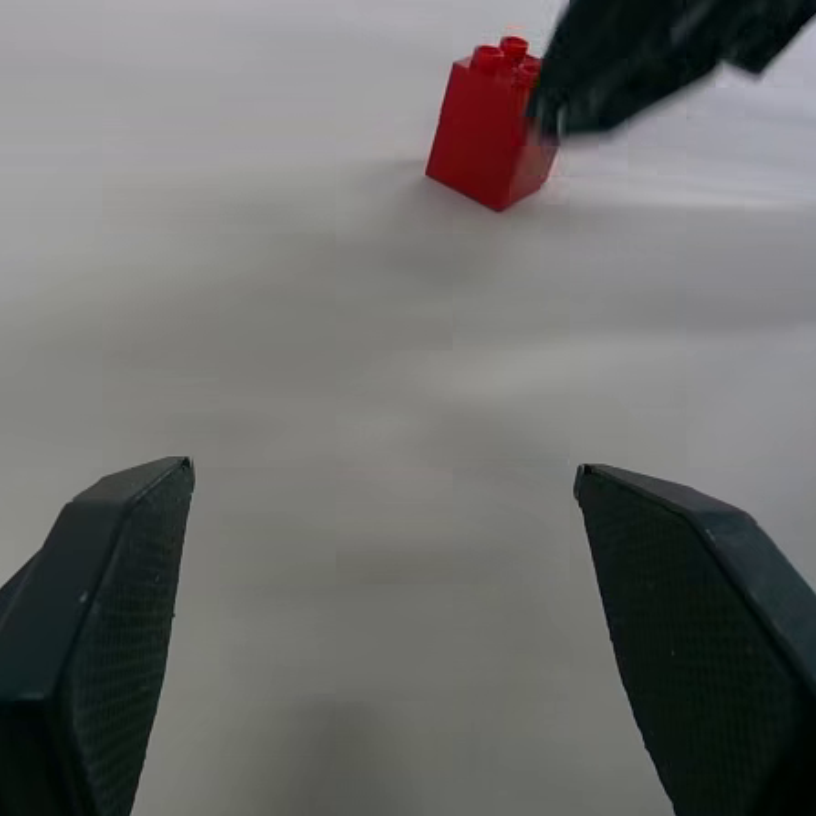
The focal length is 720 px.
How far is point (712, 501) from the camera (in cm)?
7.8
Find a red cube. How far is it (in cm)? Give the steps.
Pixel: (493, 130)
Edge pixels: (479, 203), (521, 38)
Span in pixels = sqrt((521 - 479)**2 + (203 - 38)**2) = 170 px
Actual span ~ 5.3 cm
Depth = focal length * actual span / span in pixels = 720 * 5.3 / 170 = 22.4 cm
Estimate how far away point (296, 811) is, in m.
0.10
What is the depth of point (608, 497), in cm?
9.2
